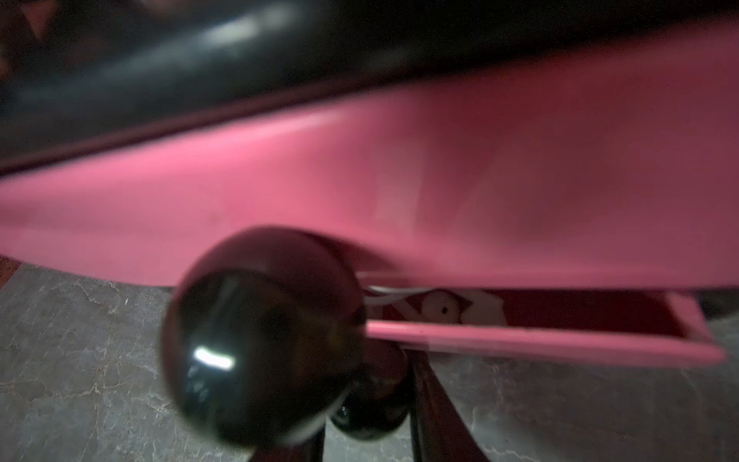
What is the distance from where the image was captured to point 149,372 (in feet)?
0.74

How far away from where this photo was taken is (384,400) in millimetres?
77

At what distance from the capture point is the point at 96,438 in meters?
0.21

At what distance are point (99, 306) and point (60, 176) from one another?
1.130 ft

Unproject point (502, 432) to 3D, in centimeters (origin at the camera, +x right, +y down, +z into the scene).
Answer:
(7.6, 10.6, 14.2)

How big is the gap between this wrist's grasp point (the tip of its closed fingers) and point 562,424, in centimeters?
12.1

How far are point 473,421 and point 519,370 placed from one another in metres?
0.04

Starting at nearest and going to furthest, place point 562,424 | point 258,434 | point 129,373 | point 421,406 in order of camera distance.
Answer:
point 258,434
point 421,406
point 562,424
point 129,373

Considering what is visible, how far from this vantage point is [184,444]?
19.2 cm

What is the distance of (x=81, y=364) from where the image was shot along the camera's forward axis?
0.836 ft

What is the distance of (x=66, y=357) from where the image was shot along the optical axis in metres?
0.26

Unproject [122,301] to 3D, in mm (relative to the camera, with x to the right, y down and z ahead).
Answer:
(-256, 75, 275)

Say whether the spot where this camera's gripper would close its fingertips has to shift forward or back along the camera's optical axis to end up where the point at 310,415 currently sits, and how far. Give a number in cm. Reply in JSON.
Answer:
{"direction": "back", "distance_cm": 5.9}

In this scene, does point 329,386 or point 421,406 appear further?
point 421,406

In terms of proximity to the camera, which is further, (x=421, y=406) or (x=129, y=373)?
(x=129, y=373)

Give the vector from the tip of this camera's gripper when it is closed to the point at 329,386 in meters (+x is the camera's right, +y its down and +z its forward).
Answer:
(-0.006, -0.029, -0.058)

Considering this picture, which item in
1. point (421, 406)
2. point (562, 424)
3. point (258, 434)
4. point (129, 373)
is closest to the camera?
point (258, 434)

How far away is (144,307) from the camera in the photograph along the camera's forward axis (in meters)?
0.26

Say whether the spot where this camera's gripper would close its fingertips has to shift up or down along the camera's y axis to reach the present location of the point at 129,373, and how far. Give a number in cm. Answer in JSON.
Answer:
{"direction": "down", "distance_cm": 7.3}

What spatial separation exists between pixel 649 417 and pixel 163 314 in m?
0.36

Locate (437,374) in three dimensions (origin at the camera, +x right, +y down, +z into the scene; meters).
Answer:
(0.046, 0.087, 0.163)

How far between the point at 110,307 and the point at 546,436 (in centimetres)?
39.5

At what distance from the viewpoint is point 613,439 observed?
129mm

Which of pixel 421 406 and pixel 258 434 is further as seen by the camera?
pixel 421 406

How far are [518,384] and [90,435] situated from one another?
337 mm

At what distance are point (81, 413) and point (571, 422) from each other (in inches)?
14.81

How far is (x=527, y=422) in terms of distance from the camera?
14.1 centimetres
